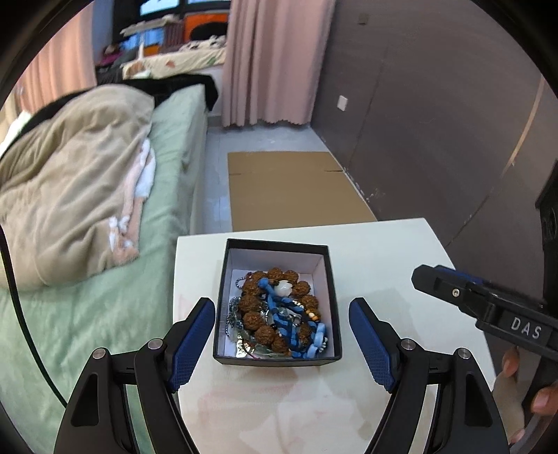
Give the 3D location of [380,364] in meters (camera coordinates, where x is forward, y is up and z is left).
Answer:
(0.070, -0.049, -0.040)

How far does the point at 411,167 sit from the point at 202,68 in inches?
56.19

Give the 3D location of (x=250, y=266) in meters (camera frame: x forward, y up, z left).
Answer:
(0.248, -0.028, 0.035)

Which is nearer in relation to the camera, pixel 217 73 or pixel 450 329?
pixel 450 329

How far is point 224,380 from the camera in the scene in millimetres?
176

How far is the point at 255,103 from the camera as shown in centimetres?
127.4

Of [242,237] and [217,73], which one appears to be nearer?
[242,237]

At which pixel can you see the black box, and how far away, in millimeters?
(278, 360), 148 millimeters

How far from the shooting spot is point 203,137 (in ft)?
2.999

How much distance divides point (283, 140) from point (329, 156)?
13.43 inches

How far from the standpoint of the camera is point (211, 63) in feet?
3.375

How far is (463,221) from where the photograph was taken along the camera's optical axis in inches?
20.49

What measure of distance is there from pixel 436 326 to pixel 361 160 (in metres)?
1.017

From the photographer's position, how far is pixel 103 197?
0.849 ft

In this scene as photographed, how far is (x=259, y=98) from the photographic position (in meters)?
1.271

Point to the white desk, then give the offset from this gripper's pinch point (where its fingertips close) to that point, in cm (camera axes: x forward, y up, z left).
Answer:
(383, 251), offset (17.0, 2.2, -15.7)

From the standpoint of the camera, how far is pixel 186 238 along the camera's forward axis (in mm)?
273

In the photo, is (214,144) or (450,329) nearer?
(450,329)

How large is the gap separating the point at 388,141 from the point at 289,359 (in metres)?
1.001
